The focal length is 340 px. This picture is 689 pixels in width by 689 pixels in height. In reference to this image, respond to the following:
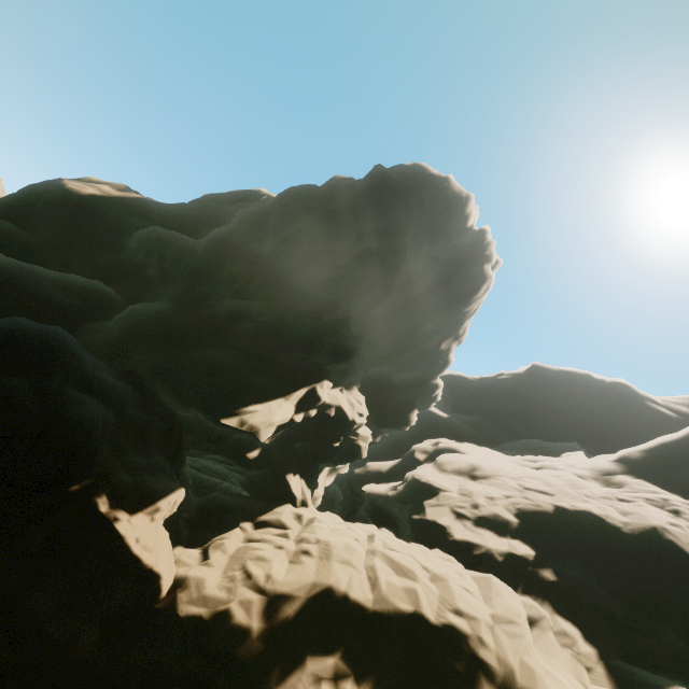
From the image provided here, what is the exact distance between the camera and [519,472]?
72.2ft

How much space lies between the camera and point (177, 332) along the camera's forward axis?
1572cm

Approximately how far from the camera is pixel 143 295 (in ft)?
69.7

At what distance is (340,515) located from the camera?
3203 centimetres

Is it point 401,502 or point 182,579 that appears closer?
point 182,579

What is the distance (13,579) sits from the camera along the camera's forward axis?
9375 millimetres

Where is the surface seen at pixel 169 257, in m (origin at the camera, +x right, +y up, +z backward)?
(-11.47, 5.68, -22.59)

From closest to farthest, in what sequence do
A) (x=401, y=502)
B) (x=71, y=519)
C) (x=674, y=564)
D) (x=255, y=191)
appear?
(x=71, y=519) → (x=674, y=564) → (x=401, y=502) → (x=255, y=191)

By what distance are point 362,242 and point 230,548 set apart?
17402mm

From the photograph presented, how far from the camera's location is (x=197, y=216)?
32.3 metres

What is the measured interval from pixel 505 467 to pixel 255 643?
18334mm

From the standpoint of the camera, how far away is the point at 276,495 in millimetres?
16266

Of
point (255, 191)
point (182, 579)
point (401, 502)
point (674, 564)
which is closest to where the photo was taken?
point (182, 579)

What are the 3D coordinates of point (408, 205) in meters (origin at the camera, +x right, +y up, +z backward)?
(4.22, 9.19, -22.70)

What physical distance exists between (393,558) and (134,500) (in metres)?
9.06

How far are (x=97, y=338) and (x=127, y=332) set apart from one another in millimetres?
1344

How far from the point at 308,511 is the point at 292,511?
718 millimetres

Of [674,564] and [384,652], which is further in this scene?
[674,564]

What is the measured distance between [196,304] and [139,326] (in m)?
3.36

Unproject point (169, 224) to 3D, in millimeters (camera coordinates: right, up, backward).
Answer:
(-14980, 10279, -29500)

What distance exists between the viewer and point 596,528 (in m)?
16.9

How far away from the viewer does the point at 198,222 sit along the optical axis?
31.5 m

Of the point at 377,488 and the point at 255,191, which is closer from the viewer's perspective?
the point at 377,488
